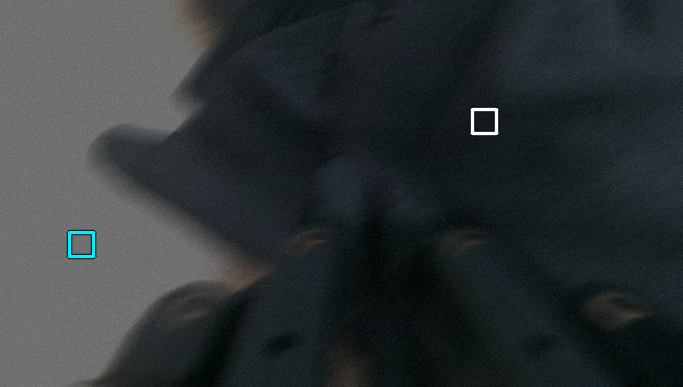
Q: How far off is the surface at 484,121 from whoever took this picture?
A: 3.7 inches
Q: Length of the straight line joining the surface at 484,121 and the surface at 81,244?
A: 4.9 inches
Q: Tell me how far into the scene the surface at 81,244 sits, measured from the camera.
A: 4.2 inches
